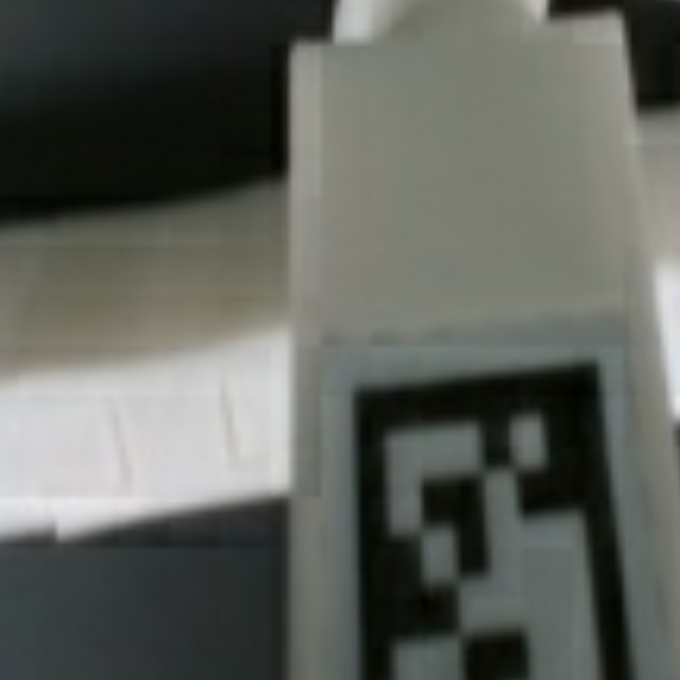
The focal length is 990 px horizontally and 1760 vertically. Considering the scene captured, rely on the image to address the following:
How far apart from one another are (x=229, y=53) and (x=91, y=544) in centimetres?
8.4

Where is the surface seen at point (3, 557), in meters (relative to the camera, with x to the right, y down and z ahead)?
(-0.079, 0.029, 0.243)

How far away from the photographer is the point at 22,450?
0.617ft

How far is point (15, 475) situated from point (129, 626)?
6.6cm

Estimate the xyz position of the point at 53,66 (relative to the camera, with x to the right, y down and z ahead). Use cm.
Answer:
(-5.4, -2.9, 19.5)

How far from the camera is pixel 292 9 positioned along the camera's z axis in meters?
0.188

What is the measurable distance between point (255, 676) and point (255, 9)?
10.7 cm

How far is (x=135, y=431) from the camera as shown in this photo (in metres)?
0.185

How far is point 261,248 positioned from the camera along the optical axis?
19.2 cm

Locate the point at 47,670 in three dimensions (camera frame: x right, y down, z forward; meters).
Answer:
(-0.073, 0.046, 0.257)

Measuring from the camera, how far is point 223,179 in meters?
0.202

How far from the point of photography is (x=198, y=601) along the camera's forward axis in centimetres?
24.6

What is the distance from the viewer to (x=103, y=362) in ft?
0.601

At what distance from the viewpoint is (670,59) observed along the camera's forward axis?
188 mm

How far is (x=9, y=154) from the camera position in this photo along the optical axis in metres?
0.202

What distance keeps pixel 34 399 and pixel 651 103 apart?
0.396ft
